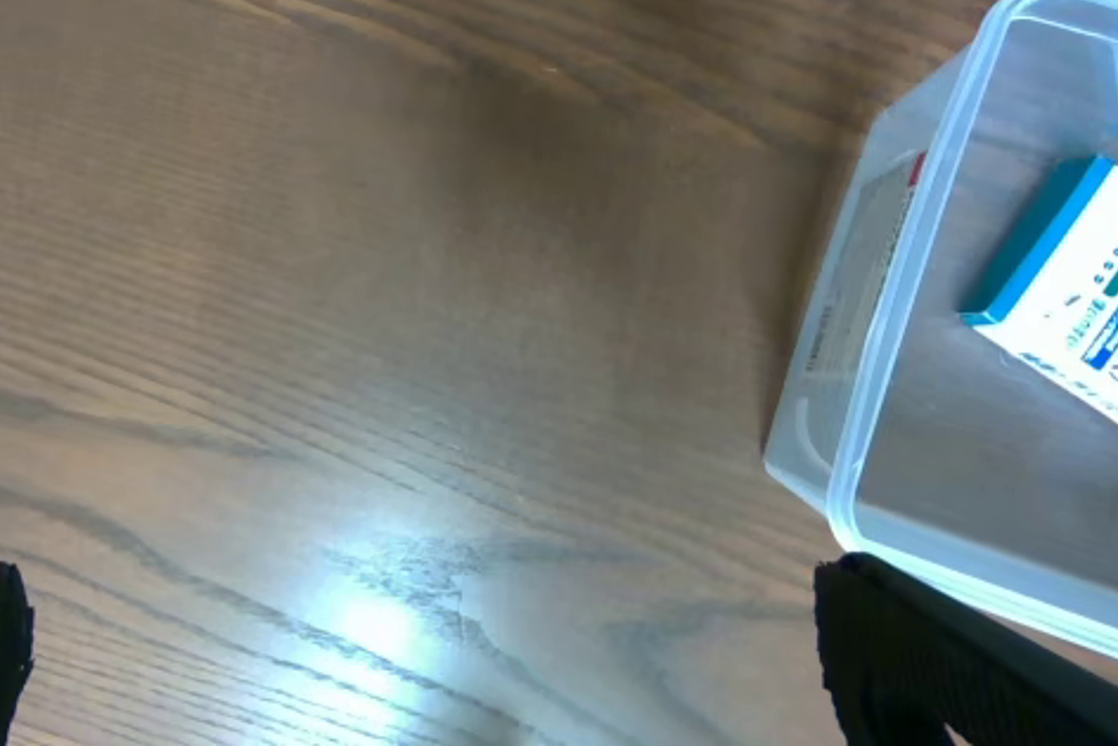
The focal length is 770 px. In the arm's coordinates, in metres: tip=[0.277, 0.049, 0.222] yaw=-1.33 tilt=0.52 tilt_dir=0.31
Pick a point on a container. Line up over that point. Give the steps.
Container: at (972, 477)
Where the gripper would land: (468, 433)
Offset right in the picture ≈ 0.209 m
Offset up in the picture ≈ -0.015 m
Picture right, in the arm's axes = (cos(yaw), sin(yaw)) = (cos(-1.33), sin(-1.33)) = (0.238, -0.971)
Picture up, in the arm's axes = (-sin(yaw), cos(yaw)) = (0.971, 0.238)
Move = offset right × picture right + offset up × picture up = 0.209 × (0.238, -0.971) + (-0.015) × (0.971, 0.238) = (0.035, -0.207) m
New position = tip + move = (0.277, 0.049) + (0.035, -0.207) = (0.312, -0.158) m
Distance to move = √(0.035² + (-0.207)²) = 0.210 m
Lined up to begin with (within 0.02 m)? 0.210 ≥ 0.02, so no
